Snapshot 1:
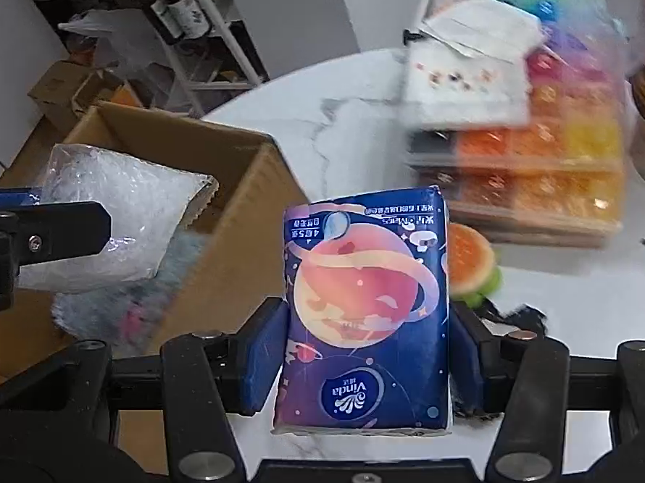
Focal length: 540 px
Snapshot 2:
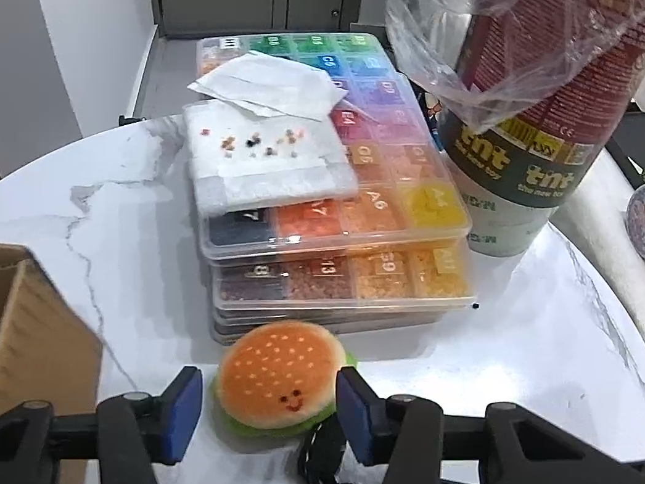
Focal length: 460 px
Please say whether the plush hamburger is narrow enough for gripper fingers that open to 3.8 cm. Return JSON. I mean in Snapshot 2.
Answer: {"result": false}
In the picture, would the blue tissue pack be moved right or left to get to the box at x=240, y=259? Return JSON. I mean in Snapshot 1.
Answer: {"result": "left"}
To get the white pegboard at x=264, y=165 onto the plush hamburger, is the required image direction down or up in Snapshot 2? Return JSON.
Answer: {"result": "down"}
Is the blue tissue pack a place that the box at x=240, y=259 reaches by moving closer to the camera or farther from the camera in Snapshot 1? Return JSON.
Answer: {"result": "closer"}
